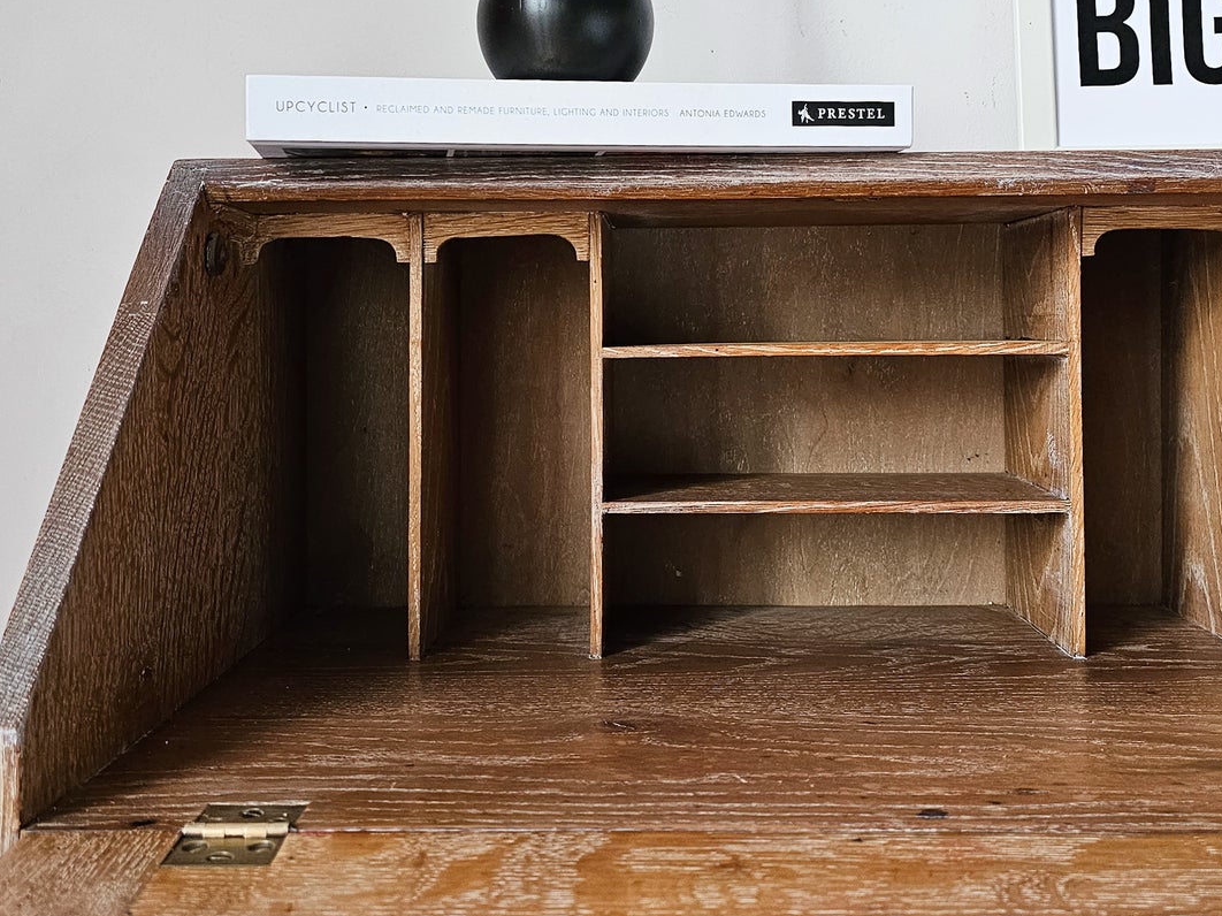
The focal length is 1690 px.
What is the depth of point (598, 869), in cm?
49.9
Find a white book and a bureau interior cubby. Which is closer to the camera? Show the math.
White book: at (567, 114), depth ≈ 63.0 cm
Bureau interior cubby: at (842, 417), depth ≈ 79.3 cm
Compare the depths: 63.0 < 79.3
Closer: white book
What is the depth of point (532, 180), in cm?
64.1
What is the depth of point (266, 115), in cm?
61.9
